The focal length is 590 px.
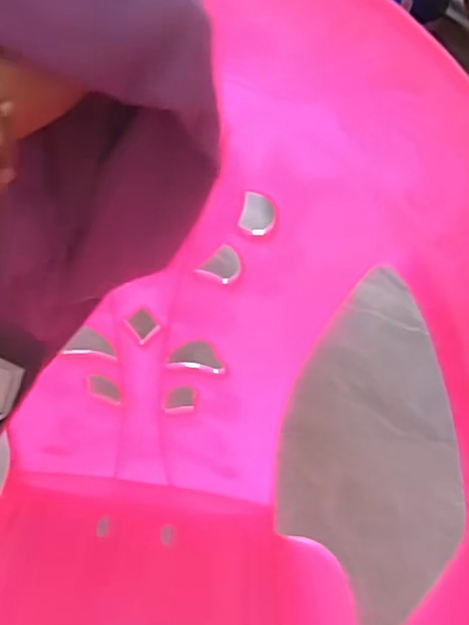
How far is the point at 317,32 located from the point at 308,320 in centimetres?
15.0

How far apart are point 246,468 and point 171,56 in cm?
29.3

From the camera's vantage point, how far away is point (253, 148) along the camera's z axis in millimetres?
344

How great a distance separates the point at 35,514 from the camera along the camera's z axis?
0.47m

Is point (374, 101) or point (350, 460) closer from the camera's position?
point (374, 101)

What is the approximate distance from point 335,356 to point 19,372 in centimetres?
65.6

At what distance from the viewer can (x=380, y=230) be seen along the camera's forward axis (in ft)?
1.11

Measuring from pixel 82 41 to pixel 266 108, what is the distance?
0.344 ft

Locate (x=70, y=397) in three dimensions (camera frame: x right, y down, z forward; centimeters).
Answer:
(-12.1, 6.3, 42.9)

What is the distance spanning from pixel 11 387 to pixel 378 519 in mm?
658

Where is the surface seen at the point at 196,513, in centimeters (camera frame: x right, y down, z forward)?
(-3.1, 16.6, 47.2)

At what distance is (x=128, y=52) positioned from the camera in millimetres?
272

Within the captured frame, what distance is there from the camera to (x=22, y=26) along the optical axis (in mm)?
265

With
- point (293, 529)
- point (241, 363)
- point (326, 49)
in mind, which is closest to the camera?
point (326, 49)

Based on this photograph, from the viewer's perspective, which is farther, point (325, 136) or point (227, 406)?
point (227, 406)

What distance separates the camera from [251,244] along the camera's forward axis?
1.204 feet

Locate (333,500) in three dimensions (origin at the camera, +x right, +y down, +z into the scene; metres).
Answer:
(0.137, 0.260, 0.799)

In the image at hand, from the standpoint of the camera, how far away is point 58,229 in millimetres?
331

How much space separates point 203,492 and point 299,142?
0.28 meters

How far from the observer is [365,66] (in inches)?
12.52

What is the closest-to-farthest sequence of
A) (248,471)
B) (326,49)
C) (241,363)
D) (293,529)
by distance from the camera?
1. (326,49)
2. (241,363)
3. (248,471)
4. (293,529)

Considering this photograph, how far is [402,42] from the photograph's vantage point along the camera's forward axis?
12.36 inches

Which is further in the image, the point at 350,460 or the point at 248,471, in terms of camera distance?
the point at 350,460
